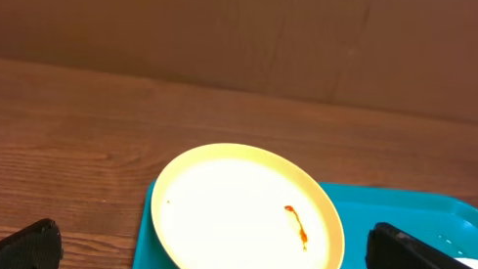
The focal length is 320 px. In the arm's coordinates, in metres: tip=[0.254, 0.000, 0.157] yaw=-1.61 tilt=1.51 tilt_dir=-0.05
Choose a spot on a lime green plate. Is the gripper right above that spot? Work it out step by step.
Lime green plate: pixel (244, 221)
Spot straight below the gripper: below the picture
Error right in the picture ≈ 0.061 m
Error up in the picture ≈ 0.168 m
Picture right, in the arm's axes = (cos(yaw), sin(yaw)) = (cos(-1.61), sin(-1.61)) = (-0.039, -0.999)
Picture up, in the arm's axes = (-sin(yaw), cos(yaw)) = (0.999, -0.039)
Move = error right × picture right + error up × picture up = 0.061 × (-0.039, -0.999) + 0.168 × (0.999, -0.039) = (0.165, -0.067) m
Target = tip + move = (0.254, 0.000) + (0.165, -0.067) = (0.419, -0.067) m
Distance to move = √(0.165² + (-0.067)²) = 0.178 m
Lined up (within 0.02 m)? 0.178 ≥ 0.02, so no
